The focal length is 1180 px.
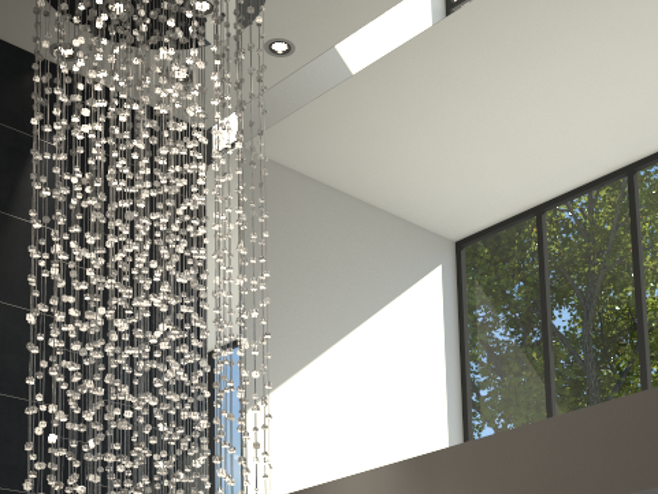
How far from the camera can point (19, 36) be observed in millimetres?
7911

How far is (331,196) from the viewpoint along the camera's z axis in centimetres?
955

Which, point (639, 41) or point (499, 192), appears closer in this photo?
point (639, 41)

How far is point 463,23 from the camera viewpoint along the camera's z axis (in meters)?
7.78

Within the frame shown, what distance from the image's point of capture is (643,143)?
900 cm

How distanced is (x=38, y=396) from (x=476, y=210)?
14.9 ft

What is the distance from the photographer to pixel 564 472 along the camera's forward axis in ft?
19.7

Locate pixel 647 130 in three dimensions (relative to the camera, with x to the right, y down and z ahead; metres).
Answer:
(2.28, -0.81, 8.85)

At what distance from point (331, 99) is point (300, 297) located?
140 centimetres

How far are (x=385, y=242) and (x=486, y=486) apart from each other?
12.1 feet

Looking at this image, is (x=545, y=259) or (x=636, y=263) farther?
(x=545, y=259)

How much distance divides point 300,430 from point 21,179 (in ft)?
8.07

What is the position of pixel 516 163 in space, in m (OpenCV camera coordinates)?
(1.41, -0.60, 9.27)

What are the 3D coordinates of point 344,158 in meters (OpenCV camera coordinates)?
(0.12, -0.62, 9.20)

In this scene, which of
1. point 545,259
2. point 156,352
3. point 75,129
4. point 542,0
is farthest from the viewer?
point 545,259

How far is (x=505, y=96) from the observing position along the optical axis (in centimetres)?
847

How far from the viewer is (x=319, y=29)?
783 cm

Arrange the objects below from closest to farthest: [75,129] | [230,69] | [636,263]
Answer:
[75,129], [230,69], [636,263]

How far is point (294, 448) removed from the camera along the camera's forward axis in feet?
27.6

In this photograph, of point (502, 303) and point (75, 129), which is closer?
point (75, 129)

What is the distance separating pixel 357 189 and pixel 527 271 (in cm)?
150

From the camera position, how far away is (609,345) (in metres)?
8.92

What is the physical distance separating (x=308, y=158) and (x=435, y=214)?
1.33 metres
